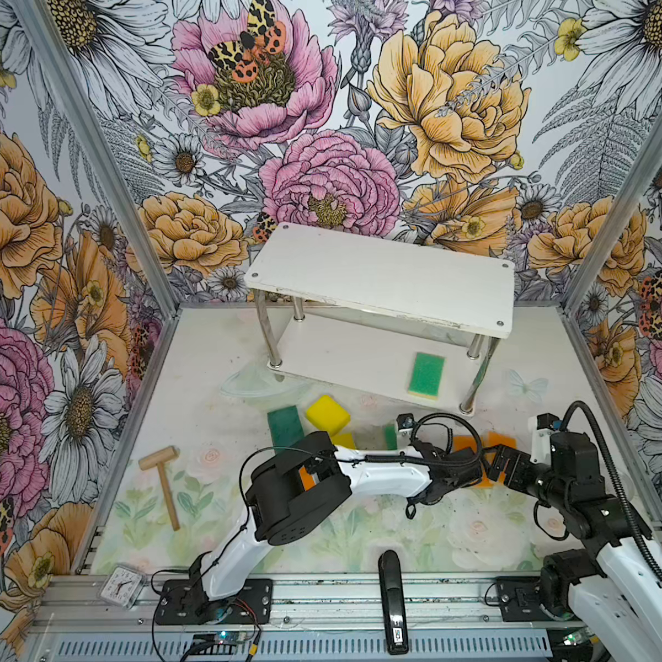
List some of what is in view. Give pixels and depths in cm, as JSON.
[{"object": "black stapler", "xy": [389, 564], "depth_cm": 76.4}, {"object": "small white alarm clock", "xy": [123, 586], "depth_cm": 75.4}, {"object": "aluminium front rail", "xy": [197, 620], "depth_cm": 66.3}, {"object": "small wooden mallet", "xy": [148, 460], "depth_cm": 91.4}]
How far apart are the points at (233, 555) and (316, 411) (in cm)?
45.3
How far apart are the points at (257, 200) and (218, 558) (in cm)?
79.2
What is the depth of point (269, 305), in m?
1.29
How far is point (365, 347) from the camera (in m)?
1.08
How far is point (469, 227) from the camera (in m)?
1.09
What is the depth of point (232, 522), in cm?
84.4
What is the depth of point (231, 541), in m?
0.58
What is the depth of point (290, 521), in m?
0.50
